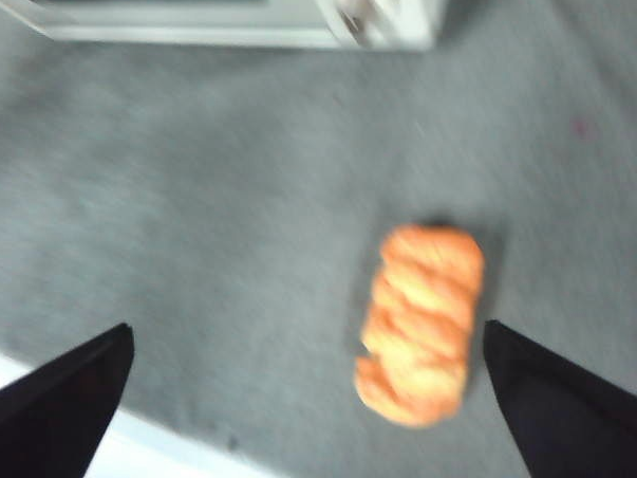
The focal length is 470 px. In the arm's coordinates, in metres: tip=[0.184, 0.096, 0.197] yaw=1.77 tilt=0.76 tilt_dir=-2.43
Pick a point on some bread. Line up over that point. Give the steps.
Bread: at (420, 325)
Spot straight below the gripper: (424, 347)
Gap right in the picture ~ -0.002 m
Gap up in the picture ~ 0.012 m
Picture right, in the arm's axes = (cos(yaw), sin(yaw)) = (cos(1.77), sin(1.77)) = (-0.198, 0.980)
Picture up, in the arm's axes = (-sin(yaw), cos(yaw)) = (-0.980, -0.198)
Move = gap right * picture right + gap up * picture up = -0.002 * (-0.198, 0.980) + 0.012 * (-0.980, -0.198) = (-0.011, -0.004) m
Goal = tip + move = (0.184, 0.096) + (-0.011, -0.004) = (0.173, 0.092) m
Length of the move = sqrt((-0.011)**2 + (-0.004)**2) = 0.012 m
Lined up already (within 0.02 m)? 0.012 < 0.02, so yes
